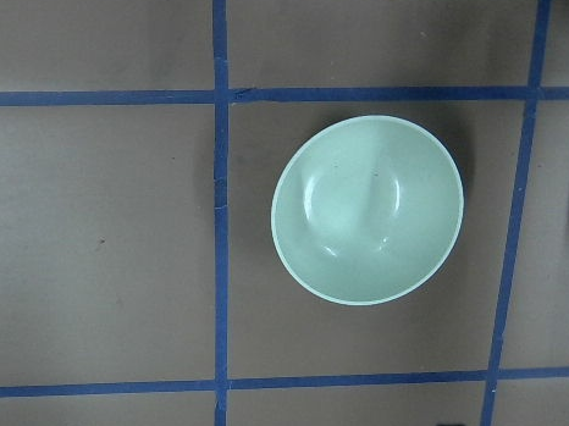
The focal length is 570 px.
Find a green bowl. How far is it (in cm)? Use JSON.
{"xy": [366, 211], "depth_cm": 44.7}
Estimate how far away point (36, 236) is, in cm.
44.2
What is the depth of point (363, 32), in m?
0.413
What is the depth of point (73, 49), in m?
0.406
